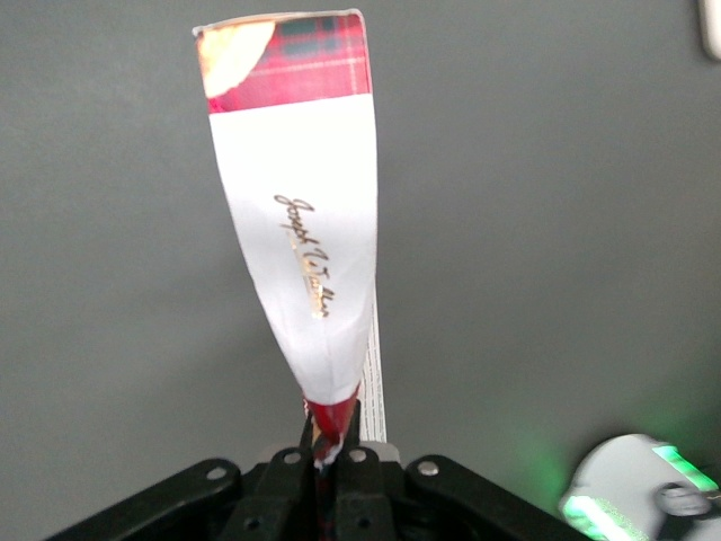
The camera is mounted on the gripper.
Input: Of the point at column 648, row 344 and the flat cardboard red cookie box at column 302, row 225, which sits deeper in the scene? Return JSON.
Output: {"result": "point at column 648, row 344"}
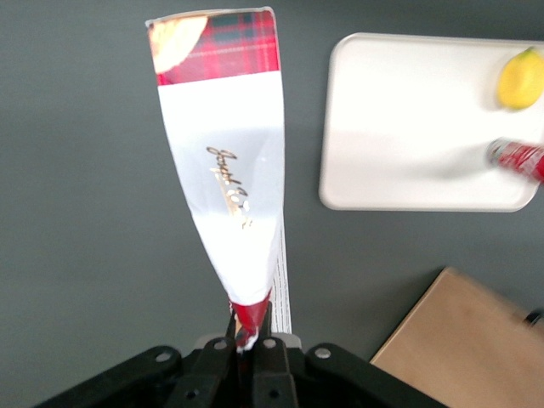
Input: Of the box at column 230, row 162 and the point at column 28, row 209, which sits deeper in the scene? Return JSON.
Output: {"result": "point at column 28, row 209"}
